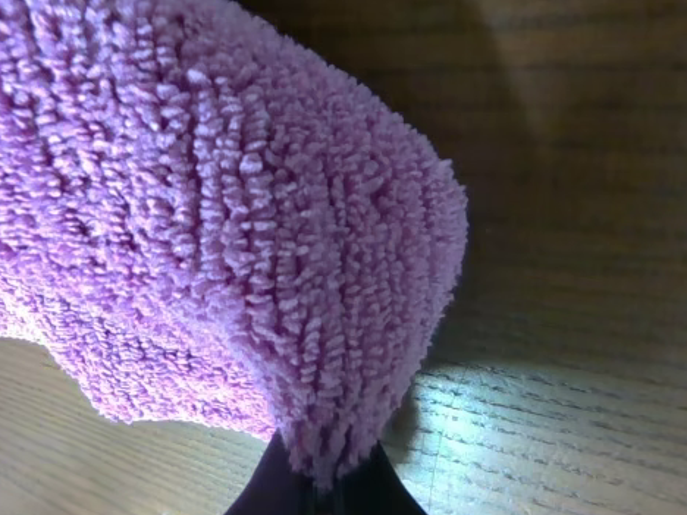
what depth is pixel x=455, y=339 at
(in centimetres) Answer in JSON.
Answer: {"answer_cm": 9.0}
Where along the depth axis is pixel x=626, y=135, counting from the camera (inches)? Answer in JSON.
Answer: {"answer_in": 2.7}
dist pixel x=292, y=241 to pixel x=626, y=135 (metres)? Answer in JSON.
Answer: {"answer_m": 0.049}
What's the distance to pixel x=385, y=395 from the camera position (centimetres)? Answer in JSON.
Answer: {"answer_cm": 7.7}
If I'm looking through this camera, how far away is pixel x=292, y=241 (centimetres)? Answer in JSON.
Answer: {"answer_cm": 7.1}
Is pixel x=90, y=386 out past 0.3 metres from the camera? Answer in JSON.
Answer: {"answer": false}
